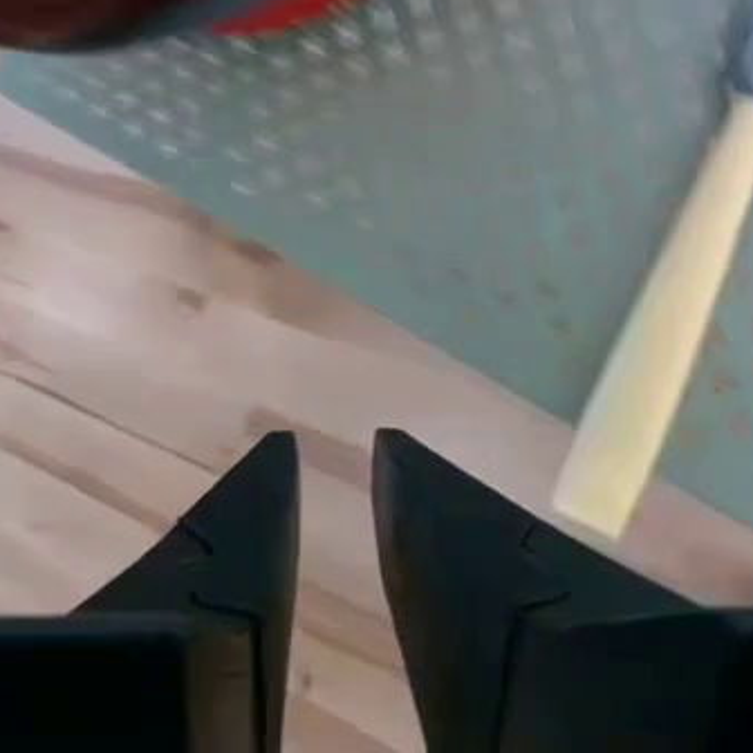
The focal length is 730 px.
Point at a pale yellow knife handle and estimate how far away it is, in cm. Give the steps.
Position in the image: (635, 397)
Opposite edges: (637, 298), (707, 326)
Span in pixels = sqrt((707 - 637)**2 + (326 - 298)**2) = 75 px
Actual span ~ 1.8 cm
Depth = focal length * actual span / span in pixels = 730 * 1.8 / 75 = 17.5 cm
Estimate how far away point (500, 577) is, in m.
0.063
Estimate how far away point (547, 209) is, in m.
0.195
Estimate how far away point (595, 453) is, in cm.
18.8
